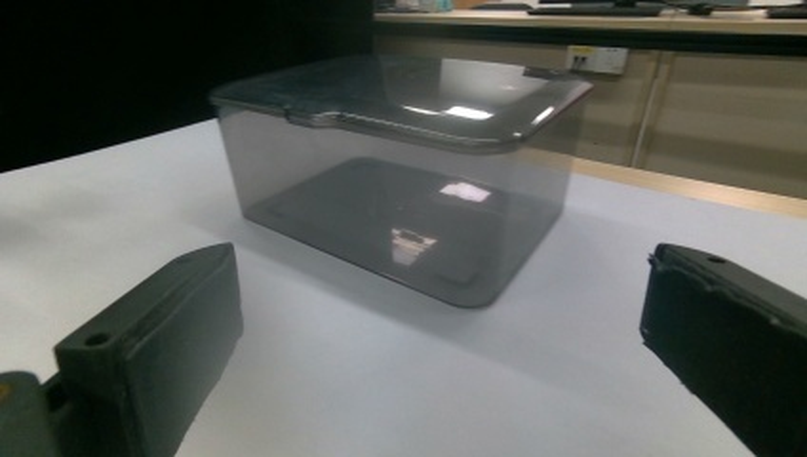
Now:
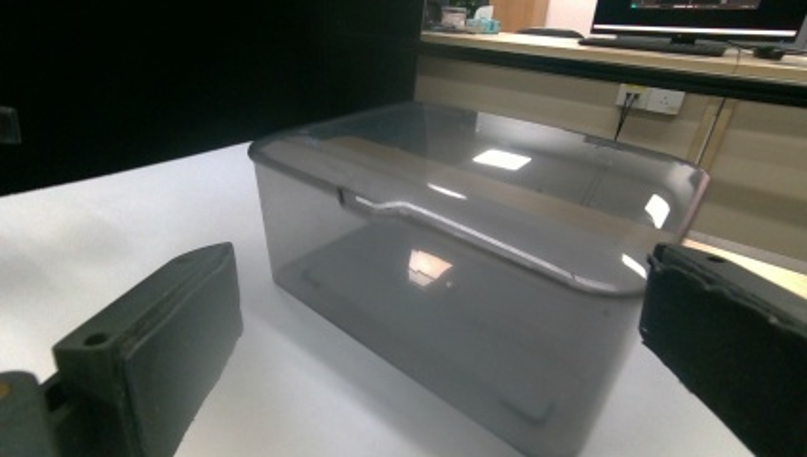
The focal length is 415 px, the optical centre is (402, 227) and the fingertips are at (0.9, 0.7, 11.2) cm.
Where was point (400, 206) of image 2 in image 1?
[334, 114]
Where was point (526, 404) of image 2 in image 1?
[455, 274]
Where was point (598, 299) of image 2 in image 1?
[484, 152]
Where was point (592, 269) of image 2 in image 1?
[483, 133]
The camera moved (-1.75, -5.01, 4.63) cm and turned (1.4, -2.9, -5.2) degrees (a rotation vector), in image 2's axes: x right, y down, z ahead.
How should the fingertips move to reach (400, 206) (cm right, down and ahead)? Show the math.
In image 1: (334, 114)
Lens distortion: small
With the camera's turn undone = (334, 114) rotated by (-1.4, 2.9, 5.2) degrees = (366, 121)
Shift in y = 121 - 206 = -85 px
Pixels from centre = 121 - 227 = -106 px
Depth = (focal length · move down - pixels from centre · move ahead) / shift = (415 · (-5.01) - (-106) · 4.63) / (-85) = (-2079.15 - (-490.78)) / (-85) = -1588.37 / (-85) = 18.7 cm
Right of the camera = (x - centre x) · depth / focal length = (400 - 402) · 18.7 / 415 = -0.1 cm
Down from the camera = (y - centre y) · depth / focal length = (206 - 227) · 18.7 / 415 = -0.9 cm
From the fingertips = (right, down, depth) - fingertips = (-0.1, -0.9, 18.7) - (0.9, 0.7, 11.2) = (-1.0, -1.6, 7.5) cm
Between the fingers? no
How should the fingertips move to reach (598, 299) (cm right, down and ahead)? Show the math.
In image 1: (484, 152)
Lens distortion: small
With the camera's turn undone = (484, 152) rotated by (-1.4, 2.9, 5.2) degrees = (512, 170)
Shift in y = 170 - 299 = -129 px
Pixels from centre = 170 - 227 = -57 px
Depth = (focal length · move down - pixels from centre · move ahead) / shift = (415 · (-5.01) - (-57) · 4.63) / (-129) = (-2079.15 - (-263.91)) / (-129) = -1815.24 / (-129) = 14.1 cm
Right of the camera = (x - centre x) · depth / focal length = (598 - 402) · 14.1 / 415 = 6.7 cm
Down from the camera = (y - centre y) · depth / focal length = (299 - 227) · 14.1 / 415 = 2.4 cm
From the fingertips = (right, down, depth) - fingertips = (6.7, 2.4, 14.1) - (0.9, 0.7, 11.2) = (5.8, 1.7, 2.9) cm
Between the fingers? no
